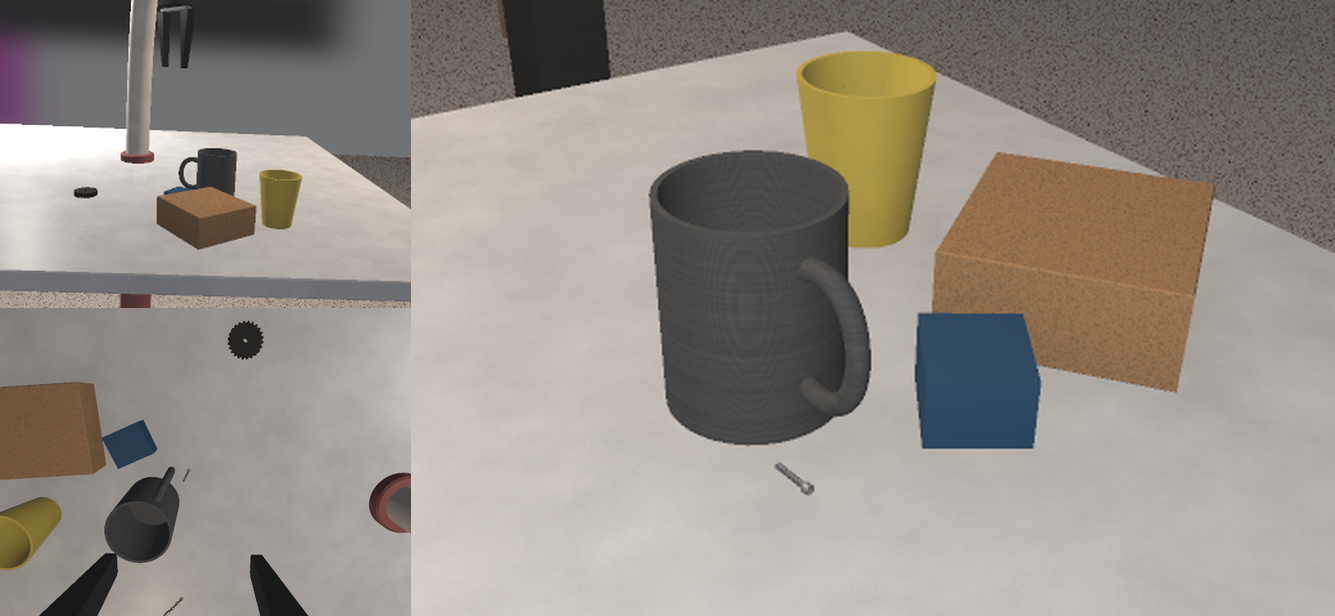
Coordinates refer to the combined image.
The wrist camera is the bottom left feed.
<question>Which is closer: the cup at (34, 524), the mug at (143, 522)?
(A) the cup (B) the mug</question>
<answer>A</answer>
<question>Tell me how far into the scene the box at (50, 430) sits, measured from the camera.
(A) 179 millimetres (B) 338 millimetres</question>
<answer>B</answer>
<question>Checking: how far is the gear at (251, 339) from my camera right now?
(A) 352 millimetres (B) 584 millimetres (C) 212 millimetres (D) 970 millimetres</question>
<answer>A</answer>
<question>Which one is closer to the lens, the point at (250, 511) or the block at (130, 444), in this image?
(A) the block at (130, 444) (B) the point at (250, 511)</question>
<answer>A</answer>
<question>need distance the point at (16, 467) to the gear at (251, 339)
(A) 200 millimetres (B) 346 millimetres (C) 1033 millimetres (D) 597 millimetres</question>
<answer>B</answer>
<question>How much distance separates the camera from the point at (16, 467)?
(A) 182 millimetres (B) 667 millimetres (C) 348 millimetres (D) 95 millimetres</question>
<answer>C</answer>
